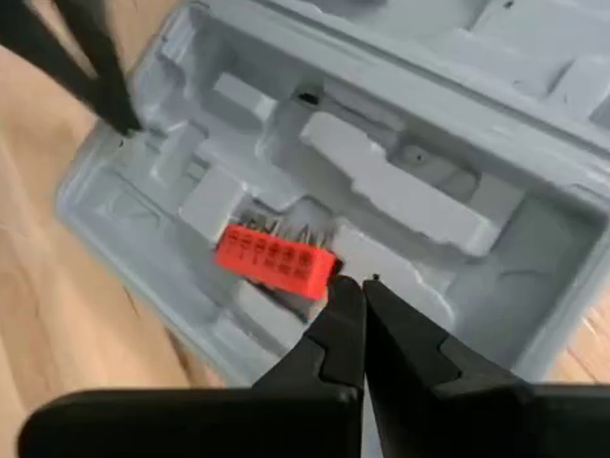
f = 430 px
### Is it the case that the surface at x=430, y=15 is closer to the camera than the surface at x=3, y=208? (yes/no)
yes

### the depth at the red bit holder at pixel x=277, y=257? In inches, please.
The picture puts the red bit holder at pixel x=277, y=257 at a depth of 6.3 inches.

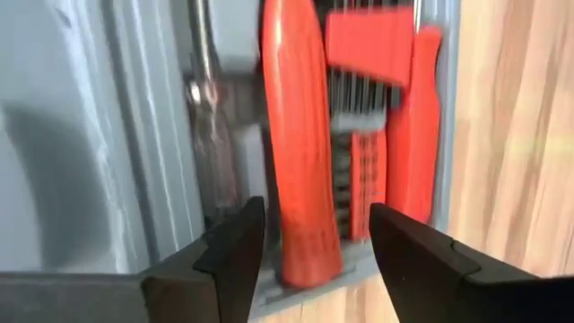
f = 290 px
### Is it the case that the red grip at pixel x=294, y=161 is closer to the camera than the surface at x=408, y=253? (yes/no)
no

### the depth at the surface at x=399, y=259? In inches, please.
The picture puts the surface at x=399, y=259 at a depth of 3.2 inches.

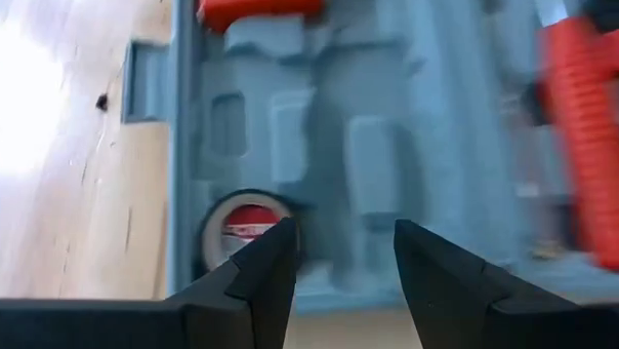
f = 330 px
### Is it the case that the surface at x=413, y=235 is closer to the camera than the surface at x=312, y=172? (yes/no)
yes

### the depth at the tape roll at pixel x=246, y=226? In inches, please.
The picture puts the tape roll at pixel x=246, y=226 at a depth of 5.6 inches.

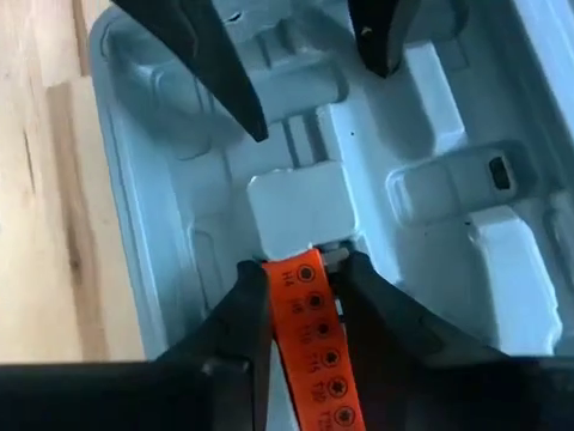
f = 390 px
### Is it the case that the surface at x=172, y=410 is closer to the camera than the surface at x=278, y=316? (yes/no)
yes

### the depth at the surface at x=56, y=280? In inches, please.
The picture puts the surface at x=56, y=280 at a depth of 4.0 inches.

